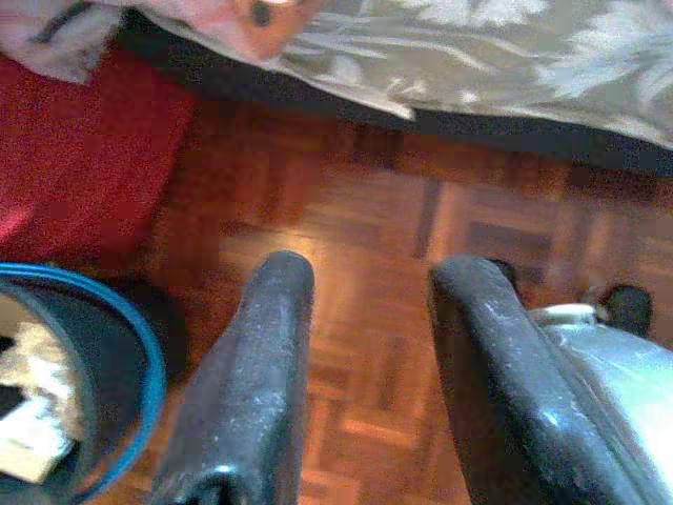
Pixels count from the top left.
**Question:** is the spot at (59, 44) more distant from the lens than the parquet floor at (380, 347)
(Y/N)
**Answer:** N.

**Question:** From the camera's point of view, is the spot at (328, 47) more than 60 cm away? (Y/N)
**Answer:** N.

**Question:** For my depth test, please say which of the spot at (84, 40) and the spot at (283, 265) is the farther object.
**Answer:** spot at (84, 40)

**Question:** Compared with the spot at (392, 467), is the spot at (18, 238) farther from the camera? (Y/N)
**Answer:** N.

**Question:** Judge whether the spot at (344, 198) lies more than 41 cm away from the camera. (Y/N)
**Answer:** Y.

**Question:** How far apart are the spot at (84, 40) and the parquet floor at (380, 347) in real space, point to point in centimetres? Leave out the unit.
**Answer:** 56.0

